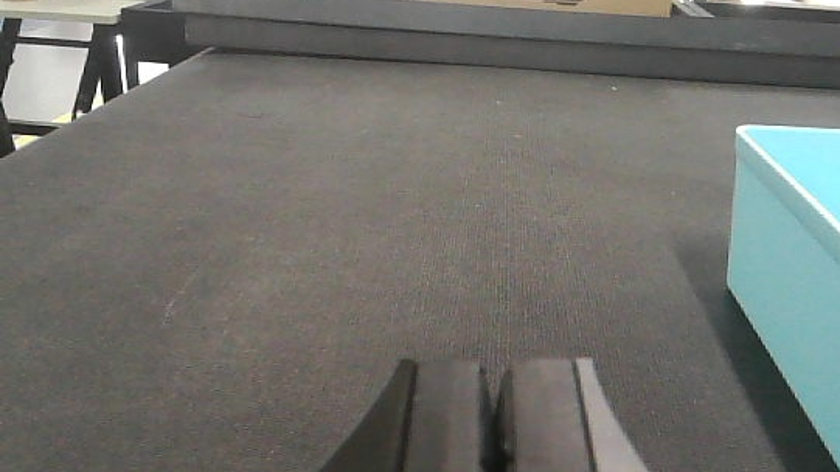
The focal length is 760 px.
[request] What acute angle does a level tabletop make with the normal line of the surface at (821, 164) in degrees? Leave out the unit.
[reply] 2
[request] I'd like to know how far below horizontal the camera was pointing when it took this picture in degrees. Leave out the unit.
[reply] 26
